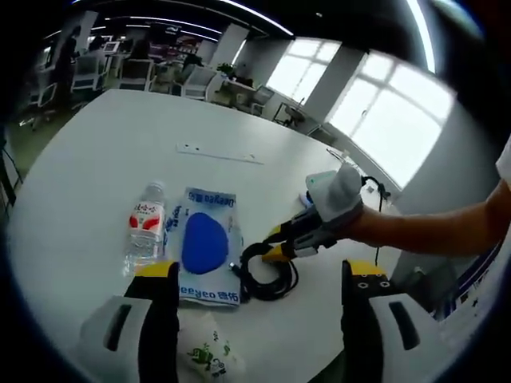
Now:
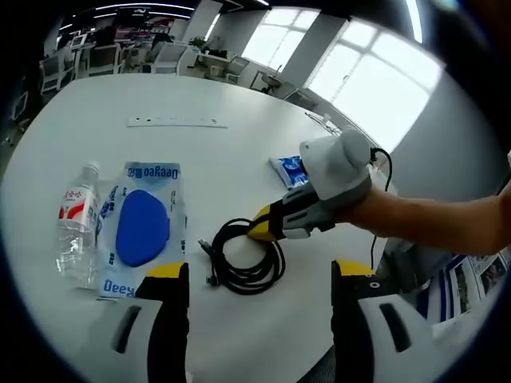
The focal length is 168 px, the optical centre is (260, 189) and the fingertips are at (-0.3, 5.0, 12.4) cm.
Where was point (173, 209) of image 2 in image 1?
[231, 231]
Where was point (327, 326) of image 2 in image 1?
[336, 328]
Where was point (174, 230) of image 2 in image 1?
[232, 248]
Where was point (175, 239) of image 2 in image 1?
[233, 255]
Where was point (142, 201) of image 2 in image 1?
[203, 222]
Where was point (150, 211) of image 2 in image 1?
[211, 230]
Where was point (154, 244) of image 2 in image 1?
[215, 258]
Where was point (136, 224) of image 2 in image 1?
[200, 240]
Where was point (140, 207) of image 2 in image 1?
[202, 226]
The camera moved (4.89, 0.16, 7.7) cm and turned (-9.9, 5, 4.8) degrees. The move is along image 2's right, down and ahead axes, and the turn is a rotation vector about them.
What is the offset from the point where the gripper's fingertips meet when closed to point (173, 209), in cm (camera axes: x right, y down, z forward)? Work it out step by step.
Match in image 1: (231, 231)
Lens distortion: too large to triangulate
Depth ≈ 21.7 cm
Right of the camera ≈ -12.4 cm
Down from the camera ≈ 2.8 cm
From the fingertips = (right, down, depth) - fingertips = (-12.4, 2.8, 21.7) - (-0.3, 5.0, 12.4) = (-12.1, -2.2, 9.3) cm
Between the fingers? no
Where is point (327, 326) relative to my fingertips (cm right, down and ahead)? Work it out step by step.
Match in image 1: (336, 328)
Lens distortion: too large to triangulate
Depth ≈ 18.9 cm
Right of the camera ≈ 11.0 cm
Down from the camera ≈ 22.3 cm
From the fingertips = (right, down, depth) - fingertips = (11.0, 22.3, 18.9) - (-0.3, 5.0, 12.4) = (11.3, 17.3, 6.5) cm
Between the fingers? no
